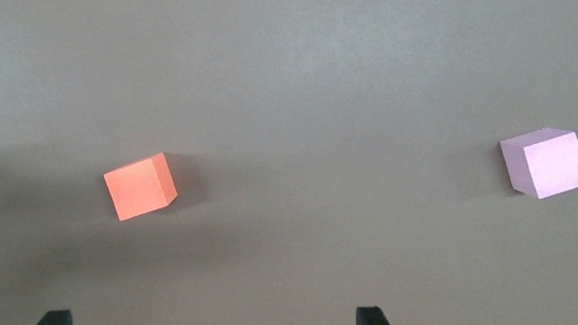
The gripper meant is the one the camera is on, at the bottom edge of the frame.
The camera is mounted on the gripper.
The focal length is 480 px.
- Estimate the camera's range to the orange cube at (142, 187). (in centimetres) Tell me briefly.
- 56cm or so.
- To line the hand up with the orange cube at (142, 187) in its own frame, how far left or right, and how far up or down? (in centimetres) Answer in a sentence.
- It's 11cm left and 4cm down in the gripper's frame.
